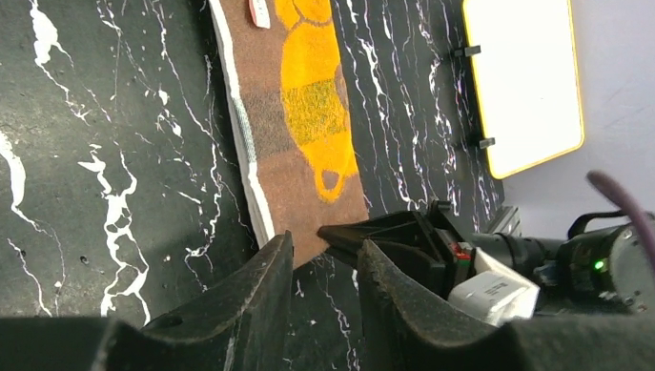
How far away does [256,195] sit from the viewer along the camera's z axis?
0.979 ft

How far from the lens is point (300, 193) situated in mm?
332

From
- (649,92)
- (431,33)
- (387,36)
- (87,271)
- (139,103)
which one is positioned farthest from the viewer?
(649,92)

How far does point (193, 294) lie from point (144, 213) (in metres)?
0.062

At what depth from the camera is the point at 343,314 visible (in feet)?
1.279

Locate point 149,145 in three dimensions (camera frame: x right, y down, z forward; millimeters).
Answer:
(-109, -24, 251)

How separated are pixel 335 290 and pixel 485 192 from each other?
45.6 centimetres

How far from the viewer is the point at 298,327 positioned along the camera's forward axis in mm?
341

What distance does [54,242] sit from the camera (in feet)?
0.683

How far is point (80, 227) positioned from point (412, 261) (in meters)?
0.198

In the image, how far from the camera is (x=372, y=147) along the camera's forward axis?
44.8cm

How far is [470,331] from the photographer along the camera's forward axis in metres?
0.033

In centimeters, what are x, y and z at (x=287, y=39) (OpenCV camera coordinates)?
(-3.2, -11.6, 33.0)

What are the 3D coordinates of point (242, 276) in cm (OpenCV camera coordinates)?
(-2.1, 2.3, 10.2)

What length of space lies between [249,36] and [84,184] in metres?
0.150

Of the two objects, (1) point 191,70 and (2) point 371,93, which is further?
(2) point 371,93

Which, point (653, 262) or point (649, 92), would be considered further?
point (649, 92)

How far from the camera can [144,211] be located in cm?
24.6

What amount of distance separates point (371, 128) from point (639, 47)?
53.0cm

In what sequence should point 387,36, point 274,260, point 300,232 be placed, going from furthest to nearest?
point 387,36 > point 300,232 > point 274,260

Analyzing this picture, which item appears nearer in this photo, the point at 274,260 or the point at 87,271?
the point at 274,260

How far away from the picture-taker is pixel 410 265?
274 mm

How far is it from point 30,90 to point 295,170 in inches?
7.00
